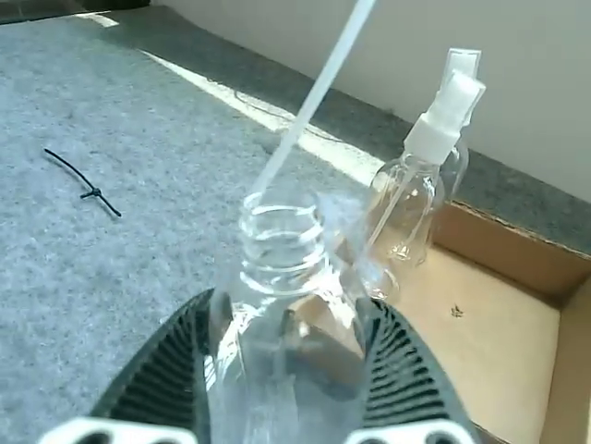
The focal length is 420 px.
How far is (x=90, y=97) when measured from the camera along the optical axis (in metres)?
0.430

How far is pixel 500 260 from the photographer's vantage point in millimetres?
303

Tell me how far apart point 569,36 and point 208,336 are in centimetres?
40.7

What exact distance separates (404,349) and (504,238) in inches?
9.11

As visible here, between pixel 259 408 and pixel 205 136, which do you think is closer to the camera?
pixel 259 408

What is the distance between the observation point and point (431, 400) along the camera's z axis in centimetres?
8.3

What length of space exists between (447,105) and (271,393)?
156 millimetres

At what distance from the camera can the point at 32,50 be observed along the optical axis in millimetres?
498

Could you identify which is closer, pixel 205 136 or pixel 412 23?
pixel 205 136

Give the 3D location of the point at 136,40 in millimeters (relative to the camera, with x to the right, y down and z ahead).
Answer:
(-228, -245, 563)

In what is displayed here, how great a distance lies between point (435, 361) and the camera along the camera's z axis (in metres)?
0.093

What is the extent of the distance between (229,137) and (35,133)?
0.169 metres

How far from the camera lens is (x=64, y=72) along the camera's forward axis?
18.28 inches

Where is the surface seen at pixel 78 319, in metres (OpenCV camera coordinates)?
(-0.129, 0.055, 0.237)

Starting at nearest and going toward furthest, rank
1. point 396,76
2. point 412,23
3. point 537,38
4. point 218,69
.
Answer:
point 537,38, point 412,23, point 396,76, point 218,69

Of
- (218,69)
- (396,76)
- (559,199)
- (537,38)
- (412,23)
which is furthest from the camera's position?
(218,69)

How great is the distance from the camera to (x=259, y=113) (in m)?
0.456

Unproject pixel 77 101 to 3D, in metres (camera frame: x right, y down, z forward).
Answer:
(-0.230, -0.122, 0.420)

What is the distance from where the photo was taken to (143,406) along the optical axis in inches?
3.19

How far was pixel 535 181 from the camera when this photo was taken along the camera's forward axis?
1.395 feet

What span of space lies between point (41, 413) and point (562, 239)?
38.9 cm

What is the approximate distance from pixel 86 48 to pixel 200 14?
0.611 feet

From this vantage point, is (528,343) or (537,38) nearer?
(528,343)
